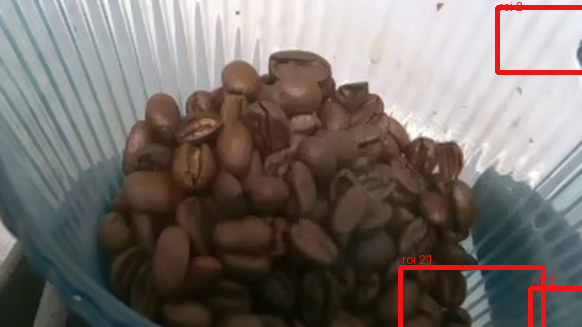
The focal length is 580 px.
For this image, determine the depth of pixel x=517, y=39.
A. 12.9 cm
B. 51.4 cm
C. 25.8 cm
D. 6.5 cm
A
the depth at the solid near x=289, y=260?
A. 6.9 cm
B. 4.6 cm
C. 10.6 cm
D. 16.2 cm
C
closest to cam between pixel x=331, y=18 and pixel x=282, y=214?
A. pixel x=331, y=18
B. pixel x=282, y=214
B
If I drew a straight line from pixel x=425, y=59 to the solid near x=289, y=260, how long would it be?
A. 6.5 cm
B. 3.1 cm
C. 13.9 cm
A
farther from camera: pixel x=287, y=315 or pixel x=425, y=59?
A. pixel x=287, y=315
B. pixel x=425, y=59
B
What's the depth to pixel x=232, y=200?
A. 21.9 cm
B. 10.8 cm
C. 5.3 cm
B
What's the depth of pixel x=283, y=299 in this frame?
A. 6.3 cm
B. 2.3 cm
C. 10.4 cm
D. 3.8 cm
C
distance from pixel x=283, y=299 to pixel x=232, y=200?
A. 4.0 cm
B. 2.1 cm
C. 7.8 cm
B
